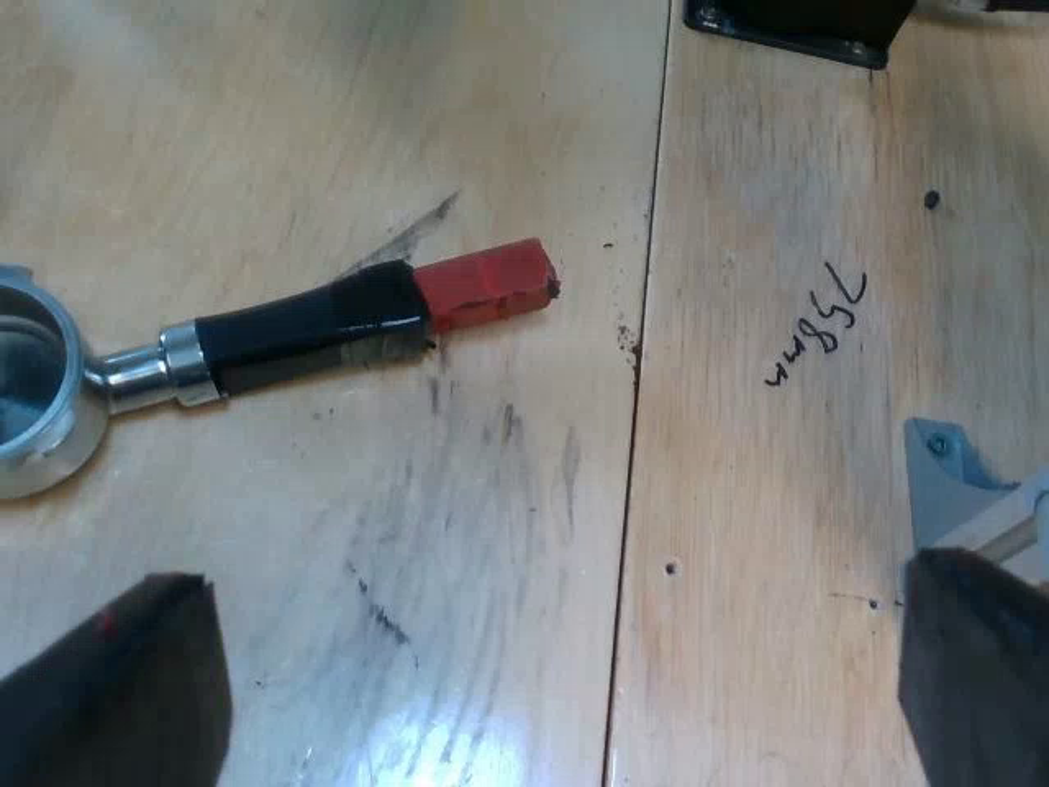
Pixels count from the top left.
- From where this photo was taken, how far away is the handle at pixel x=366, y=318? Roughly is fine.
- about 13 inches
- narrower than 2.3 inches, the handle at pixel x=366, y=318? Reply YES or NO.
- YES
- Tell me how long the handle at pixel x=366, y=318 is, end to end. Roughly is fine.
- about 3 inches
